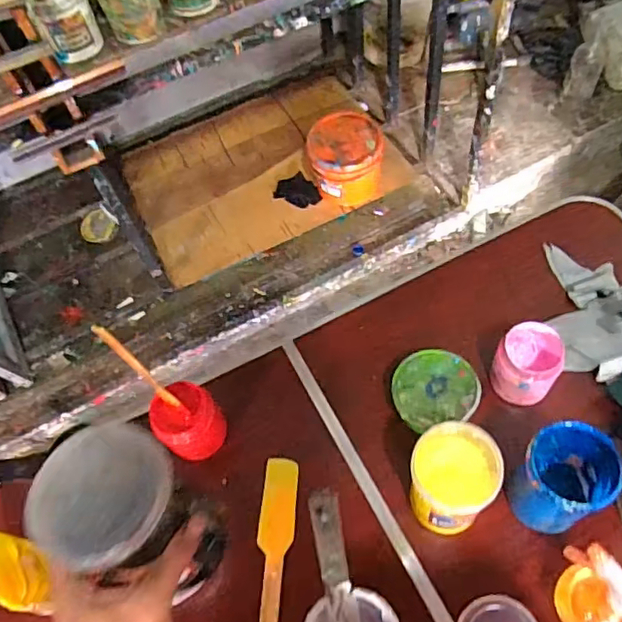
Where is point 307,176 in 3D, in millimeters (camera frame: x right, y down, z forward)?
(-10, -418, 1797)

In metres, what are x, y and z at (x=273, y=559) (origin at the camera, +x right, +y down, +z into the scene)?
(-0.048, 0.318, 0.722)

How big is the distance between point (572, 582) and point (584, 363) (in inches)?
12.14

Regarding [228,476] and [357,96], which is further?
[357,96]

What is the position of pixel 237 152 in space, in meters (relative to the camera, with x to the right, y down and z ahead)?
(-0.241, -0.525, 1.922)

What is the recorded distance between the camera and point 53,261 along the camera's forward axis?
5.907 ft

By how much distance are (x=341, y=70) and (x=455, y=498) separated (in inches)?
67.99

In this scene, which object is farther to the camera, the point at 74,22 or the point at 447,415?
the point at 74,22

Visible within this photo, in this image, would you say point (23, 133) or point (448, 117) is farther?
point (448, 117)

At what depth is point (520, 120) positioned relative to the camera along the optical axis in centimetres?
186.4

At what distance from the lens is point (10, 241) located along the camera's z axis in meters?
1.844

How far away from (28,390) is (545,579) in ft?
4.460

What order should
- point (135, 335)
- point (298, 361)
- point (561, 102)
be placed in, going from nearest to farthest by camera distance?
point (298, 361), point (135, 335), point (561, 102)

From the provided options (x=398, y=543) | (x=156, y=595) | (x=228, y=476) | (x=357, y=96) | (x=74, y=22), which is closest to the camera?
(x=156, y=595)

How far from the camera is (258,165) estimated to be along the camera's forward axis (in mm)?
1872

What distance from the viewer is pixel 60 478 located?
0.411 metres

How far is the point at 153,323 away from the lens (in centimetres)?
162.1

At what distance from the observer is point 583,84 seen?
69.18 inches

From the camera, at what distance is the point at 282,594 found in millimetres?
700

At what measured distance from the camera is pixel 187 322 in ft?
5.307

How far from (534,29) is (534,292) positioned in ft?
4.794

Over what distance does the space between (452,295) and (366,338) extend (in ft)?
0.515

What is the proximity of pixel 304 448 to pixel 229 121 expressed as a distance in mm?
1542
